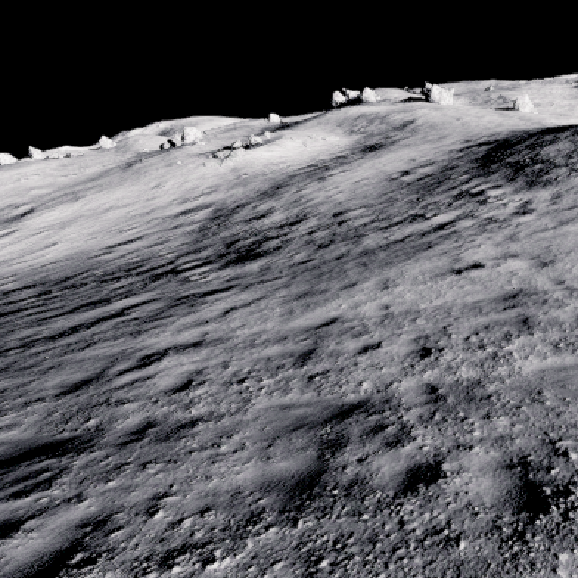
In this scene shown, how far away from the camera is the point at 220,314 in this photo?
12167 mm

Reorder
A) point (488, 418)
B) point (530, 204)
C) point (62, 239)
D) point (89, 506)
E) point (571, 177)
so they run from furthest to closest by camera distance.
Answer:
point (62, 239) → point (571, 177) → point (530, 204) → point (488, 418) → point (89, 506)

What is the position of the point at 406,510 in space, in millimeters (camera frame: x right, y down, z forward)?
(1042, 1975, 3919)

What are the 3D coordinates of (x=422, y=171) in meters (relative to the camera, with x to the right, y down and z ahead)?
(7.98, -6.85, 27.87)

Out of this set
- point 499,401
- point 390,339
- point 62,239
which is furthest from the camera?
point 62,239

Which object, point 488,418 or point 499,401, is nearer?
point 488,418

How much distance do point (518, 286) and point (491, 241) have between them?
13.4 feet

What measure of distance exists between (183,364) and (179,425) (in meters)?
2.47

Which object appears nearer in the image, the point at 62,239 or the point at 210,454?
the point at 210,454

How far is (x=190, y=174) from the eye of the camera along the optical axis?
134ft

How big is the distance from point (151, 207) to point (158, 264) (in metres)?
15.4

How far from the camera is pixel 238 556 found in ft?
12.3

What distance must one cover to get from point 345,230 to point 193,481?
51.5 ft

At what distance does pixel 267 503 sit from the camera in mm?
4441

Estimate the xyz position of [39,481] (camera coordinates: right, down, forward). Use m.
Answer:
(-2.83, 2.23, 5.66)

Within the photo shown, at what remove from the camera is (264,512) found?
4.30 m

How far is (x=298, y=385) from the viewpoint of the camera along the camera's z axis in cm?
744

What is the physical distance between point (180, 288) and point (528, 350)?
453 inches

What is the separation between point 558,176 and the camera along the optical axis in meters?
19.6

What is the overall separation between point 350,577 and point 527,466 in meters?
2.16

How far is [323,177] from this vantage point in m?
33.2

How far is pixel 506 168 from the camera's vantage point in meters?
22.9

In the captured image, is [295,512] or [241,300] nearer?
[295,512]
